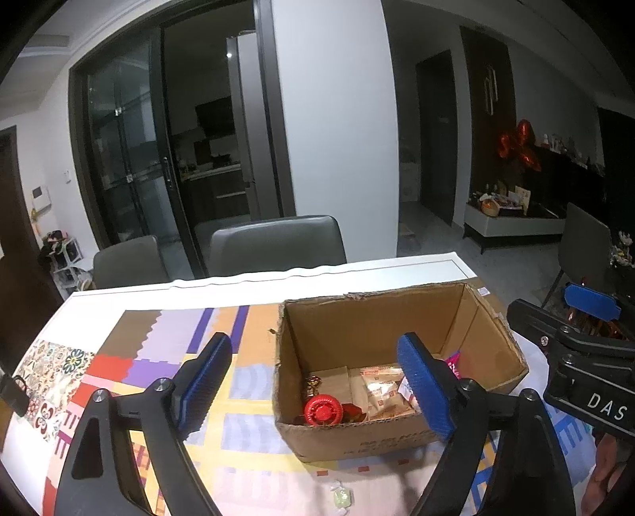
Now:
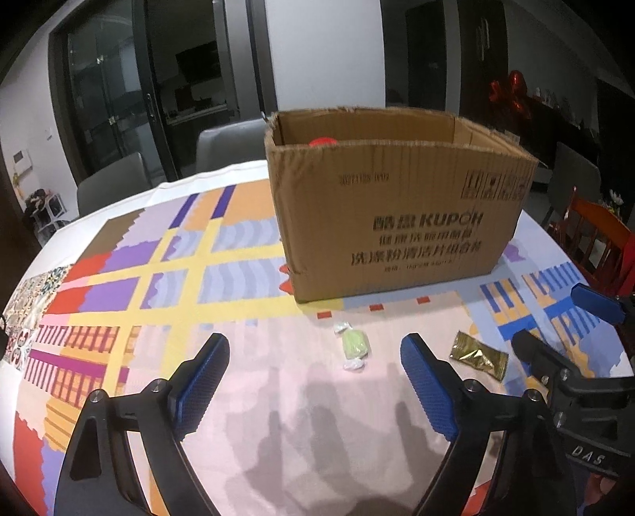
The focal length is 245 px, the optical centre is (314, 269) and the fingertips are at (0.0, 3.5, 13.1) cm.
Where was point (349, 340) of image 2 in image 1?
[338, 497]
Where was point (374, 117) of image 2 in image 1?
[381, 302]
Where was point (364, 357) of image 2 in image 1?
[348, 506]
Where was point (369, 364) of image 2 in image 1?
[351, 511]
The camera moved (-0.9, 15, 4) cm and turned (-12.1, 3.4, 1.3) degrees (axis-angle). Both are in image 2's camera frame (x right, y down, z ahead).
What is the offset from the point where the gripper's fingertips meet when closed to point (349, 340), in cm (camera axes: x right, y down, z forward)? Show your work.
Same point in image 1: (338, 497)
Lens distortion: too large to triangulate
Depth: about 19.1 cm
Right of the camera: about 2.8 cm
Down from the camera: about 5.7 cm
Offset = (right, down, depth) - fingertips = (2.8, 5.7, 19.1) - (0.0, 3.5, 13.1) = (2.8, 2.2, 6.0) cm
Between the fingers? no
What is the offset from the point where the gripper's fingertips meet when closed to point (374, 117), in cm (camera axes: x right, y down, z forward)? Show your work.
Same point in image 1: (381, 302)
Lens distortion: too large to triangulate
Depth: about 23.4 cm
Right of the camera: about 6.8 cm
Down from the camera: about -17.4 cm
Offset = (right, down, depth) - fingertips = (6.8, -17.4, 23.4) - (0.0, 3.5, 13.1) = (6.8, -20.9, 10.3) cm
Between the fingers? no
